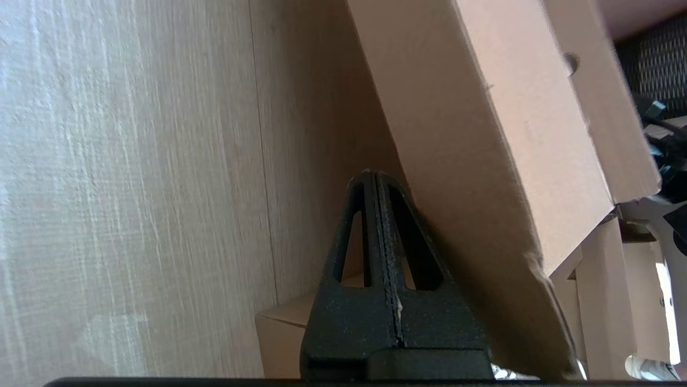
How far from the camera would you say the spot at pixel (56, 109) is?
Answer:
That's 5.7 inches.
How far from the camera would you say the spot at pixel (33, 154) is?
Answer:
That's 5.4 inches.
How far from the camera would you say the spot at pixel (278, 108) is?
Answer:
That's 8.9 inches.
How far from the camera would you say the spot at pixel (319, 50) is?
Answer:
That's 10.1 inches.
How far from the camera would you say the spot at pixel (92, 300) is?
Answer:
That's 5.7 inches.
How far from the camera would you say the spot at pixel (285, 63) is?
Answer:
That's 9.2 inches.
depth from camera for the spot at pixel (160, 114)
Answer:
Maybe 6.8 inches.
